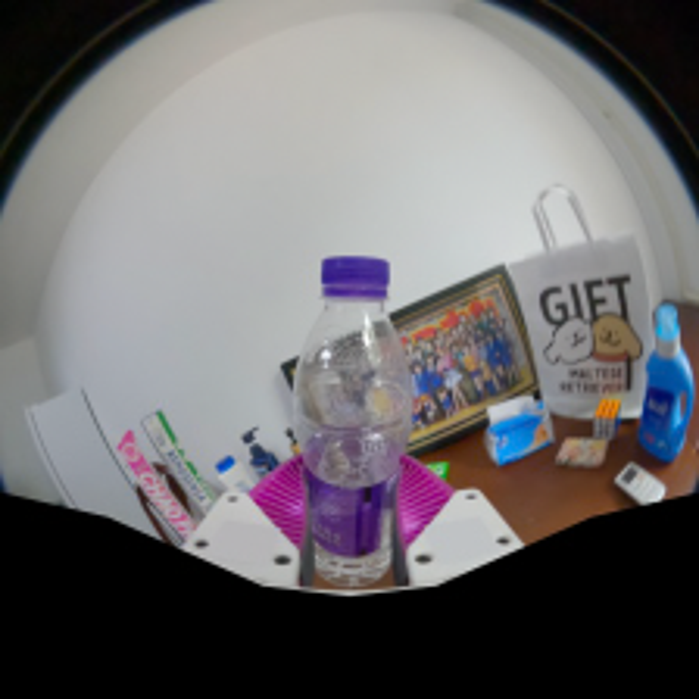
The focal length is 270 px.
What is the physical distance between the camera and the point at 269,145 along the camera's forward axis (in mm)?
607

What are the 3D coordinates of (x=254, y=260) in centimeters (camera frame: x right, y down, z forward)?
(-26.1, -23.6, 67.7)

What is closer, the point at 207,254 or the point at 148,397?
the point at 207,254

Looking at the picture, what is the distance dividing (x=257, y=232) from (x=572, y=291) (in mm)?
747

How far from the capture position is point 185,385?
30.12 inches

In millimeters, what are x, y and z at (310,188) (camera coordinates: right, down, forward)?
(-108, -421, 629)

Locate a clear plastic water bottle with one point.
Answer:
(354, 422)

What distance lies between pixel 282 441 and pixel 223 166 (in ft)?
2.854

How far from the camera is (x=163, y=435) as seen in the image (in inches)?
19.68

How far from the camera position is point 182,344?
741 mm

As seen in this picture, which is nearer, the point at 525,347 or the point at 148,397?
the point at 525,347

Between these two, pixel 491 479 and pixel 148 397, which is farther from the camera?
pixel 148 397

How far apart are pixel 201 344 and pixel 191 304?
127 millimetres

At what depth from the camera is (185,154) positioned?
623mm

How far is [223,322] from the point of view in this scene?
0.716m

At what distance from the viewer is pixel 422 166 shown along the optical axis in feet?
1.932

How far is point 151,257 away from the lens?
0.699 metres

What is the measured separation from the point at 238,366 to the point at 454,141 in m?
0.902

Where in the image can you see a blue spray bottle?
(663,382)
